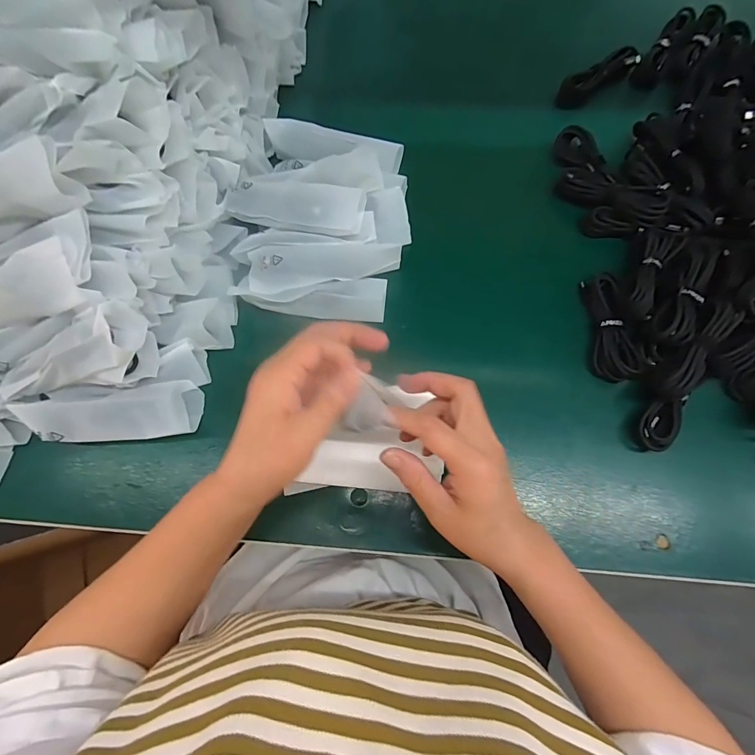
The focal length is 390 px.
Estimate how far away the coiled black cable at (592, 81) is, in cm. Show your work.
Edge pixels: (554, 104), (637, 51)
Real span ≈ 12.2 cm
Span in pixels = √((637 − 554)² + (104 − 51)²) = 98 px
Depth = focal length × real span / span in pixels = 390 × 12.2 / 98 = 48.6 cm
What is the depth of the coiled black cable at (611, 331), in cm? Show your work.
Edge pixels: (590, 278), (624, 380)
Real span ≈ 10.8 cm
Span in pixels = √((624 − 590)² + (380 − 278)²) = 108 px
Depth = focal length × real span / span in pixels = 390 × 10.8 / 108 = 39.0 cm
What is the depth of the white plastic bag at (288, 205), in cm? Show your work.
Edge pixels: (227, 195), (362, 213)
Real span ≈ 14.3 cm
Span in pixels = √((362 − 227)² + (213 − 195)²) = 136 px
Depth = focal length × real span / span in pixels = 390 × 14.3 / 136 = 41.0 cm
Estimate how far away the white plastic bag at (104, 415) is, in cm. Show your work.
Edge pixels: (11, 412), (204, 397)
Real span ≈ 18.5 cm
Span in pixels = √((204 − 11)² + (412 − 397)²) = 194 px
Depth = focal length × real span / span in pixels = 390 × 18.5 / 194 = 37.2 cm
